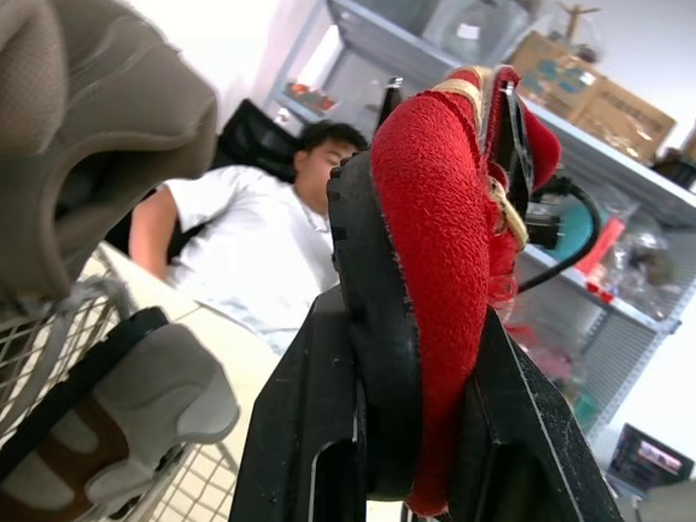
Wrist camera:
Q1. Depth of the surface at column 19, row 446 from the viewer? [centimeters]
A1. It's roughly 18.9cm from the lens.

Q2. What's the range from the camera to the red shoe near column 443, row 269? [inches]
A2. Its depth is about 2.5in.

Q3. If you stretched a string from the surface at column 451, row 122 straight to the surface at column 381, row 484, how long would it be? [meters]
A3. About 0.058m apart.

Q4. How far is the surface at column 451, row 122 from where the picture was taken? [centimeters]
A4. About 8.0cm.

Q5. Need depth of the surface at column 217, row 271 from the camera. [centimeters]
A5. That's 102.8cm.

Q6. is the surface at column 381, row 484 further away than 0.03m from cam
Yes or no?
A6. yes

